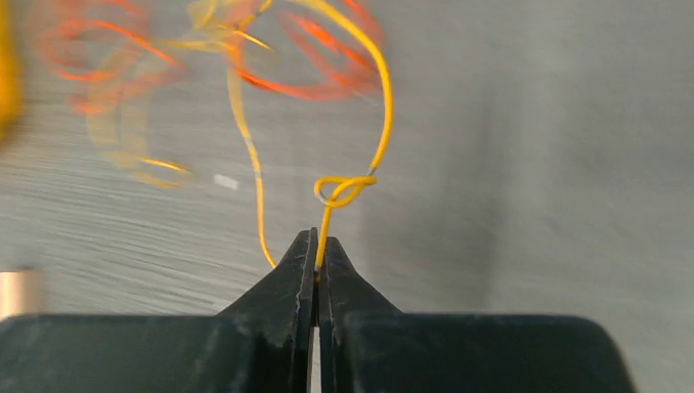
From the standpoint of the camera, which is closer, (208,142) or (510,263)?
(510,263)

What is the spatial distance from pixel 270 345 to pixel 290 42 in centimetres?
18.6

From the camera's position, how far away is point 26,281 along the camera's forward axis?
280 millimetres

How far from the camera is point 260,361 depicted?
0.042 m

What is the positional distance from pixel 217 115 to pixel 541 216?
158mm

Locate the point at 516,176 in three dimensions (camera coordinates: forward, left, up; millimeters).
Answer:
(164, -61, 7)

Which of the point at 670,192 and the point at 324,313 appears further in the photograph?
the point at 670,192

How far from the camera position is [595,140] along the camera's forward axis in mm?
153

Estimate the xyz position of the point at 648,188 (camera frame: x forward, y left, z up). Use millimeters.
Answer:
(147, -97, 2)

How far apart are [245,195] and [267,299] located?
0.433 feet

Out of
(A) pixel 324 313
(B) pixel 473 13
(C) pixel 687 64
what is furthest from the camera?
(B) pixel 473 13

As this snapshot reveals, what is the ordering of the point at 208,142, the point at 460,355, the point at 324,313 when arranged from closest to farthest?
the point at 460,355 → the point at 324,313 → the point at 208,142

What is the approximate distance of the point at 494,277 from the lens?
16.6 cm

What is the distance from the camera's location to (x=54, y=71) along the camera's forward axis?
285 millimetres

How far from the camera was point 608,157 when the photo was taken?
152 mm

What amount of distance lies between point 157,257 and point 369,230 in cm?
12.8

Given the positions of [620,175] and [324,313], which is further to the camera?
[620,175]

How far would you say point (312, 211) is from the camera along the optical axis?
19.9 cm

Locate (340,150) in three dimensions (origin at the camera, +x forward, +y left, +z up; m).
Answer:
(0.194, 0.003, 0.020)

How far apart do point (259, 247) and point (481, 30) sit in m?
0.134

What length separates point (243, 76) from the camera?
217 mm

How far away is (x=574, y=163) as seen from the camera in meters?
0.156

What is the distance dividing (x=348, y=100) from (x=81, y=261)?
202 millimetres
